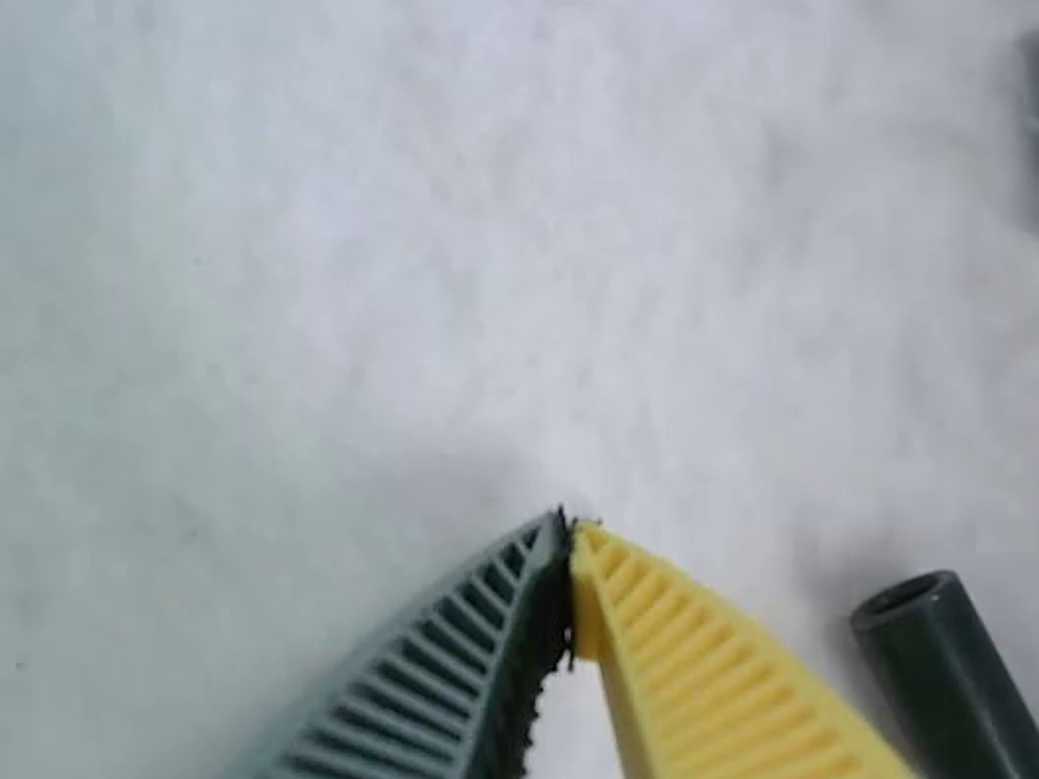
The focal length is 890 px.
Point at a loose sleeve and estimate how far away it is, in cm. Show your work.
Location: (955, 701)
Endpoints: (903, 734), (1011, 678)
Apparent span = √((1011 - 903)² + (734 - 678)²) = 122 px
Real span ≈ 1.8 cm
Depth = focal length · real span / apparent span = 890 · 1.8 / 122 = 13.1 cm
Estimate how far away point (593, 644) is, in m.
0.116
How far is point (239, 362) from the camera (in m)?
0.145
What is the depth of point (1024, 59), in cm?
15.8
